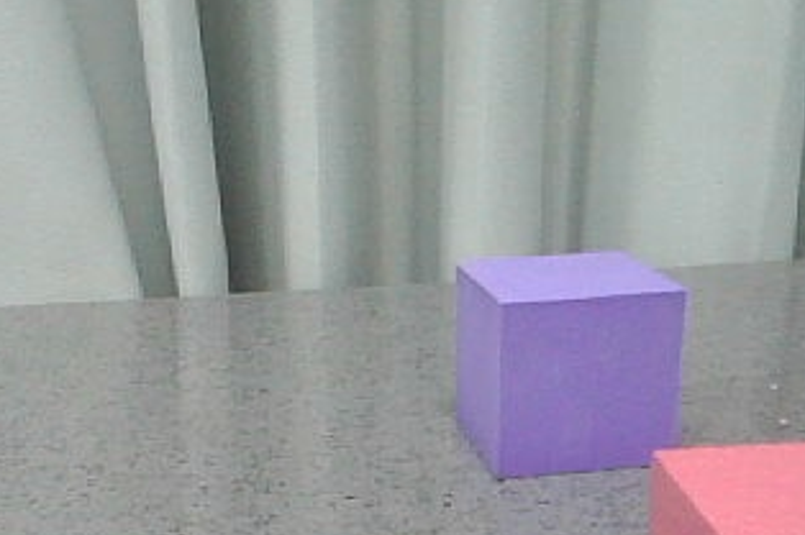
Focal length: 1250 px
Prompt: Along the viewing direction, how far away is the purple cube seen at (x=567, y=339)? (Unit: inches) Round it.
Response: 16

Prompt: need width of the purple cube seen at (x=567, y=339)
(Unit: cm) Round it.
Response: 8

